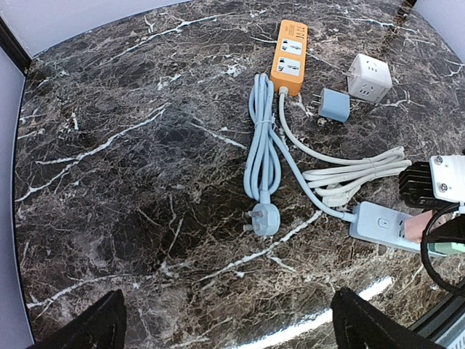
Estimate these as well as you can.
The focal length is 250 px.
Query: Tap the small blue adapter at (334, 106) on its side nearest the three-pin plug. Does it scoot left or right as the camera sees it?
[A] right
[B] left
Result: A
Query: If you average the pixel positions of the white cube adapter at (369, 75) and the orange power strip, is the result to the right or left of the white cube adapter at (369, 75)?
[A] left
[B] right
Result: A
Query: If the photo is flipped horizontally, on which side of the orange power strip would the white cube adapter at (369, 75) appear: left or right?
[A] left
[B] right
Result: A
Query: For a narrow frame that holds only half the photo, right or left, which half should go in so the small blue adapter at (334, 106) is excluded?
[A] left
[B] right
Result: A
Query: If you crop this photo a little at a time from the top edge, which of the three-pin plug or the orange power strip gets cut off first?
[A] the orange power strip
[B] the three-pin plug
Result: A
